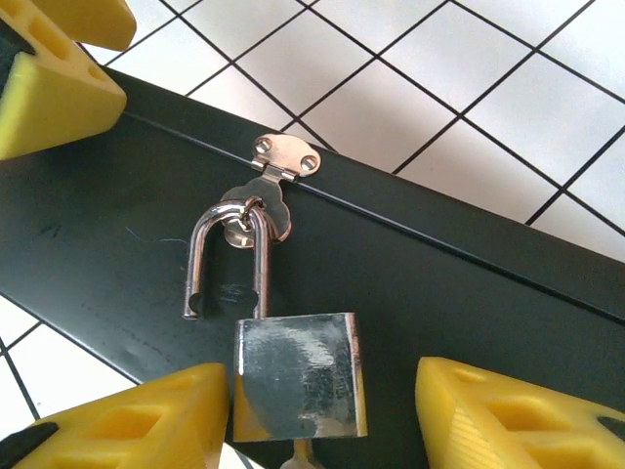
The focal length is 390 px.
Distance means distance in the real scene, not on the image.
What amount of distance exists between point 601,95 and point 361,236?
1.081 ft

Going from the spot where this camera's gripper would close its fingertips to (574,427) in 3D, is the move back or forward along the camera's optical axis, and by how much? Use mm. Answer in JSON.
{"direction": "back", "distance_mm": 33}

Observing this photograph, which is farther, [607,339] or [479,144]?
[479,144]

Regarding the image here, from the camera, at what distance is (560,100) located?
12.64 inches

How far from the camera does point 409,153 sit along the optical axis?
31.9 cm

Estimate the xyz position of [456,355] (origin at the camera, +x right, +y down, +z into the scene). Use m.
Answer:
(0.037, 0.030, 0.098)

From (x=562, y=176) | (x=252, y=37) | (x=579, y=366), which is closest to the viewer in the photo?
(x=579, y=366)

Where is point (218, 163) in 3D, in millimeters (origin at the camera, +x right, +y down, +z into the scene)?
(-30, -24, 122)

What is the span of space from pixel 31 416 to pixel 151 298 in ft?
0.831

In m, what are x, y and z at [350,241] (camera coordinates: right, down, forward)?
(0.011, 0.001, 0.111)

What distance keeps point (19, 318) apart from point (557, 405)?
366 mm

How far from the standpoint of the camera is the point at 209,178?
121 mm

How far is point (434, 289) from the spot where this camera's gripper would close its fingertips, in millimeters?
39

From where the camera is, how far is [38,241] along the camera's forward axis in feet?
0.390

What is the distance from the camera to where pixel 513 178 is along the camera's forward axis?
30.0cm

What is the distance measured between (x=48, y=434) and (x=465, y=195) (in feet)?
0.966

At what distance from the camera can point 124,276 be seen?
0.113m

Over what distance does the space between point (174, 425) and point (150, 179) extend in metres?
0.083

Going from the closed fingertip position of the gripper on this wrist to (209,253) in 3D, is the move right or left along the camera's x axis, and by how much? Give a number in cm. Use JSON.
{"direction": "left", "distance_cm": 3.2}

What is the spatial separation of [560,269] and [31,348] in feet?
1.146

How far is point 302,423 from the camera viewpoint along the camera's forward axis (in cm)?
7.8

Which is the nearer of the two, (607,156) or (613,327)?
(613,327)

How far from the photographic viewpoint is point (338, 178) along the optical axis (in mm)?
116

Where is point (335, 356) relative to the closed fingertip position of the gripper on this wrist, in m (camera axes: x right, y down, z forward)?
(0.003, -0.010, -0.011)

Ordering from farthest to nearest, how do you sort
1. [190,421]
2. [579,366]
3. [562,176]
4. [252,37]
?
[252,37], [562,176], [579,366], [190,421]

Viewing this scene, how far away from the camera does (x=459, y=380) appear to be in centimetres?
7.7
